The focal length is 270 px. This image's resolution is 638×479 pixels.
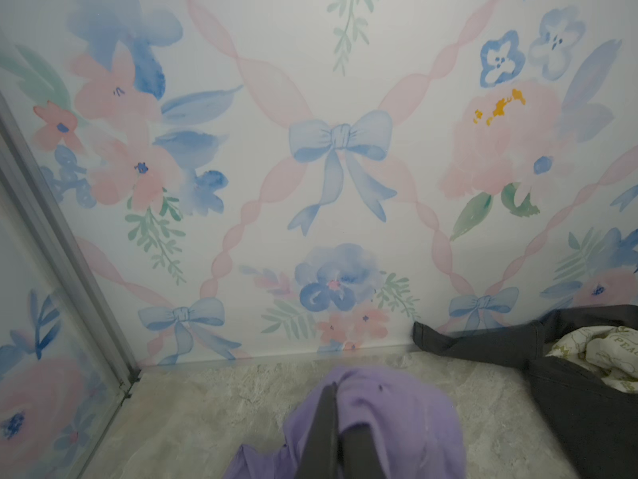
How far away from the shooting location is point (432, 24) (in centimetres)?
32.1

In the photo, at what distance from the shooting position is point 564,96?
357 millimetres

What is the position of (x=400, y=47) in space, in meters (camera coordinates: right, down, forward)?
(0.102, -0.222, 0.330)

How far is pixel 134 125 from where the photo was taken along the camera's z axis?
1.169 feet

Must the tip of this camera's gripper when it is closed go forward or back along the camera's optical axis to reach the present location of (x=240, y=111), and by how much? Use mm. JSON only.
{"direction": "forward", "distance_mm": 262}

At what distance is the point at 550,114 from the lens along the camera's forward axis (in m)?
0.37

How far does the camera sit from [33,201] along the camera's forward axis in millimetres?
366

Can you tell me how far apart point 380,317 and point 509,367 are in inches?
9.62

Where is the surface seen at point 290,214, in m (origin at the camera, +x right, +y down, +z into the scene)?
(-0.042, -0.034, 0.417)

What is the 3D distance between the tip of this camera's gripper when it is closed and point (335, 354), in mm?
453

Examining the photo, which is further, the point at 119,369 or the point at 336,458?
the point at 119,369

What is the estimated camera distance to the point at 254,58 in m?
0.33

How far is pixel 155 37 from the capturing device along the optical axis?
12.58 inches

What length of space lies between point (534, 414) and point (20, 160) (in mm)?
787

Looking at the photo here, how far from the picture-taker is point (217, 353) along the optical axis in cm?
53.0

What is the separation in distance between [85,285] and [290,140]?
37.3 centimetres

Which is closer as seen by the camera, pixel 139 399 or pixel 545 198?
pixel 545 198

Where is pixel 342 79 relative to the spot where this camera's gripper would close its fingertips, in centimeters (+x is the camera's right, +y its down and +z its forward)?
(2.5, -24.2, 25.0)

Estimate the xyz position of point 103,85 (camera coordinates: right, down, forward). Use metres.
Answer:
(-0.249, -0.167, 0.337)

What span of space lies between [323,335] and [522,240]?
402mm

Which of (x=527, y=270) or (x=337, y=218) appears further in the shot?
(x=527, y=270)

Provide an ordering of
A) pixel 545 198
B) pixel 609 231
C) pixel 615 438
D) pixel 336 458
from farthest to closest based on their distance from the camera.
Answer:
pixel 609 231 > pixel 545 198 > pixel 615 438 > pixel 336 458

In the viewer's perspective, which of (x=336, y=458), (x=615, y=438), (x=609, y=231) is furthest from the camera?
(x=609, y=231)

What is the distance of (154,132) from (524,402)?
26.38 inches

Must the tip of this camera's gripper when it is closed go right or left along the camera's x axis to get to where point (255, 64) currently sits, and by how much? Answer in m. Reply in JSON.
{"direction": "left", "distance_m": 0.081}

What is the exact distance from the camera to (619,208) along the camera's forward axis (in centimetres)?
43.3

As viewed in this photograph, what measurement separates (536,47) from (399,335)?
47.8cm
